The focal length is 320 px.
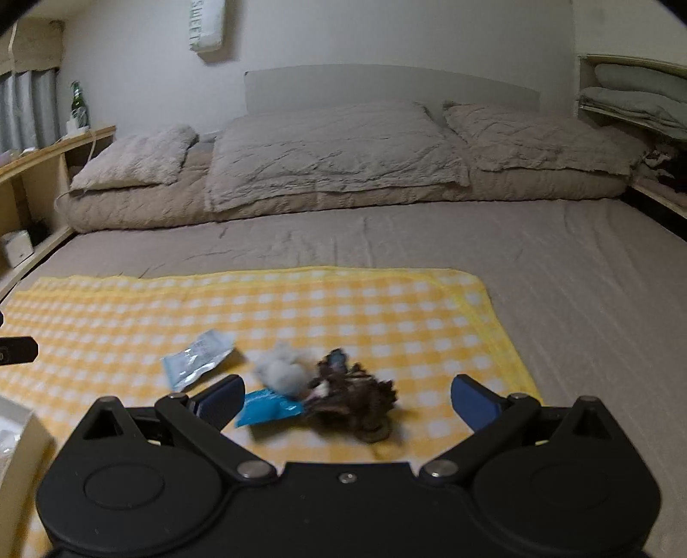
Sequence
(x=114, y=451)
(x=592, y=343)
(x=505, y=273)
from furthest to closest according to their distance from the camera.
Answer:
(x=505, y=273)
(x=592, y=343)
(x=114, y=451)

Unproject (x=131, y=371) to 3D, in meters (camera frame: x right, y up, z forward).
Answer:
(-0.280, -0.093, 0.330)

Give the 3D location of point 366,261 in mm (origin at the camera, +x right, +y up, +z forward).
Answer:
(26, 62, 533)

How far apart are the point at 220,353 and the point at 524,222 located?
2.286 ft

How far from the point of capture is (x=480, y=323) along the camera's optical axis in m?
0.395

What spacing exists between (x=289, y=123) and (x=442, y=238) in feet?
1.817

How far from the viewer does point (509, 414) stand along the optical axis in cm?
7.5

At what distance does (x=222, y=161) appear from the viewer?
0.726 metres

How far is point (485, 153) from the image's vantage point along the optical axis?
0.771 meters

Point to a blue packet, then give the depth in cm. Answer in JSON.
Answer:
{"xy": [267, 406], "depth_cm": 26.9}

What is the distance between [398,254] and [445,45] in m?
0.896

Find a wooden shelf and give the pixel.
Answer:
[52, 150]

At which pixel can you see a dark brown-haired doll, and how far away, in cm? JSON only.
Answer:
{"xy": [352, 390], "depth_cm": 25.8}

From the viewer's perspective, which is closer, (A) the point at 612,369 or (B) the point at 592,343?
(A) the point at 612,369

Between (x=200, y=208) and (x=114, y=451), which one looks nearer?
(x=114, y=451)

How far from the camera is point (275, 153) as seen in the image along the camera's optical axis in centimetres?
72.6

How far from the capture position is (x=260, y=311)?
426 millimetres

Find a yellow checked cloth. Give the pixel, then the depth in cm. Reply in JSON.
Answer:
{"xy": [343, 309], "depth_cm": 42.4}

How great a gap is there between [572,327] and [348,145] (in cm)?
66.2

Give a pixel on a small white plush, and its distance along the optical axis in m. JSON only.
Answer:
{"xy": [281, 368], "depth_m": 0.289}

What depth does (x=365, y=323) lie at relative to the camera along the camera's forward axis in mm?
402

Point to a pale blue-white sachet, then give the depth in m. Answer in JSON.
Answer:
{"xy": [196, 358], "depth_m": 0.328}

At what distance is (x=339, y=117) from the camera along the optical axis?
2.685 ft
